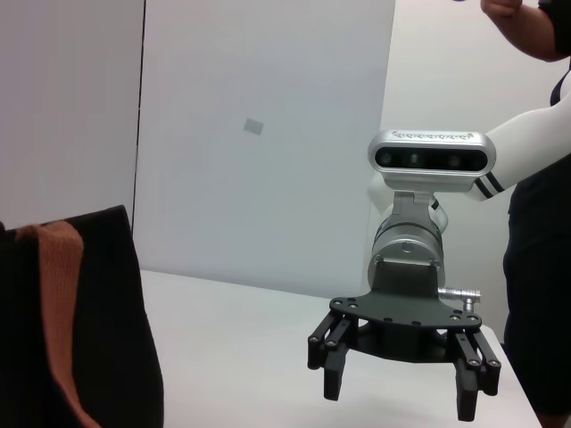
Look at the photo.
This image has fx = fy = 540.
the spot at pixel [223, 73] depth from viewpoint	94.0 centimetres
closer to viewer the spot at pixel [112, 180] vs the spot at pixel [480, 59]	The spot at pixel [112, 180]
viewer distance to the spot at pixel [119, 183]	94.2 centimetres
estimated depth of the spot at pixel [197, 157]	97.2 centimetres
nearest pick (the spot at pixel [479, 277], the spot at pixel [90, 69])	The spot at pixel [90, 69]
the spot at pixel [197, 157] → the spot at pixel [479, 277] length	121.2 centimetres
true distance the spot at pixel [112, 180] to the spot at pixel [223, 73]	26.3 centimetres
